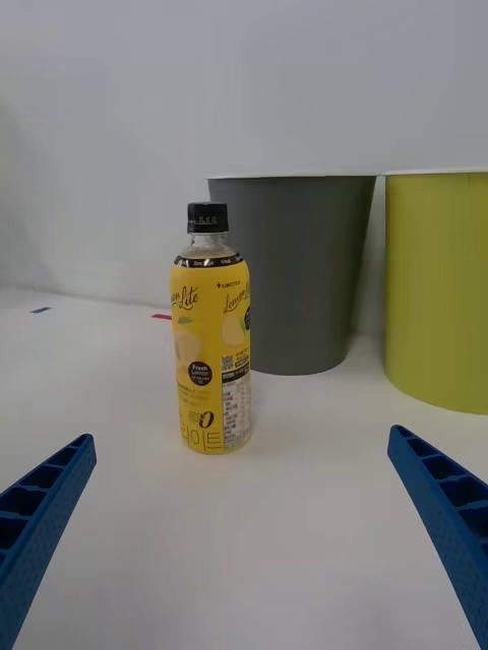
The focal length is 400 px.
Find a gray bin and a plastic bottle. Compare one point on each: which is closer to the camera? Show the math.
Gray bin: pixel (291, 269), depth ≈ 42.4 cm
Plastic bottle: pixel (211, 336), depth ≈ 30.1 cm
Compare the depths: 30.1 < 42.4
Closer to the camera: plastic bottle
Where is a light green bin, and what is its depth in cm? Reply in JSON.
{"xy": [438, 290], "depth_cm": 36.7}
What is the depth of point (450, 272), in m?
0.353
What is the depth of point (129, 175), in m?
0.676
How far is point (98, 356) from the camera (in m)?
0.543
